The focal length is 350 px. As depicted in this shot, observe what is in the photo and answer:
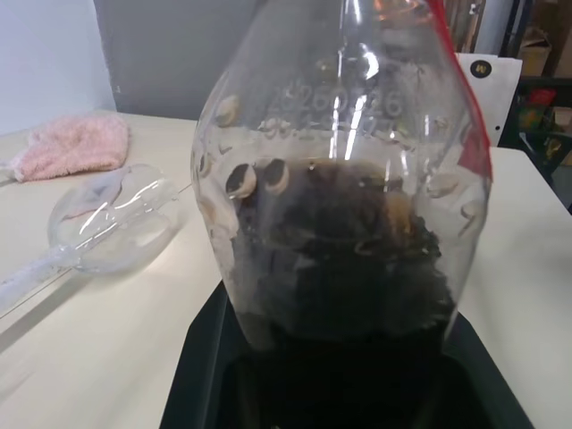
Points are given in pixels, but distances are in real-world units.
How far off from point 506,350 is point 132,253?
27.9cm

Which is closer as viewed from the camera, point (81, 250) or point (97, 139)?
point (81, 250)

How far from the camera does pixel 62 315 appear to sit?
0.243 m

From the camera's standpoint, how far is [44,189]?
430mm

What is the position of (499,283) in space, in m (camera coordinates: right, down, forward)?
(0.165, 0.050, 0.264)

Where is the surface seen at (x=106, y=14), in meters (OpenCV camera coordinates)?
(-0.362, -0.422, 0.720)

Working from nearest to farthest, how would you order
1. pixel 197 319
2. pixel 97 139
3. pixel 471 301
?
pixel 197 319
pixel 471 301
pixel 97 139

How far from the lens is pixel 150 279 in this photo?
0.274 m

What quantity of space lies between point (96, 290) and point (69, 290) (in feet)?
0.068

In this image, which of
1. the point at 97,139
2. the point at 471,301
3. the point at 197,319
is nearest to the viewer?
the point at 197,319

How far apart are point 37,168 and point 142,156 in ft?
0.436

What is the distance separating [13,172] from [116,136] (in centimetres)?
13.9

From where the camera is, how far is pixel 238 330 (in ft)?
0.203

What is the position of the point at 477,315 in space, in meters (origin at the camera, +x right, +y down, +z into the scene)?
(0.132, 0.066, 0.234)

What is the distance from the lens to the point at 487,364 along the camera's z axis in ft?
0.208

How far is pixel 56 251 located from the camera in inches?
10.42

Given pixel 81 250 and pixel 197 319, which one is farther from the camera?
pixel 81 250

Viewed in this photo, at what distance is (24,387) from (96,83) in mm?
733

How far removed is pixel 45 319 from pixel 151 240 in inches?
3.77

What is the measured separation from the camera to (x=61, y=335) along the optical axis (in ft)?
0.750

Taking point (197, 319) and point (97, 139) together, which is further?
point (97, 139)

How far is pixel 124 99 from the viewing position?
790 mm

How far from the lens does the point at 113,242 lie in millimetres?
283
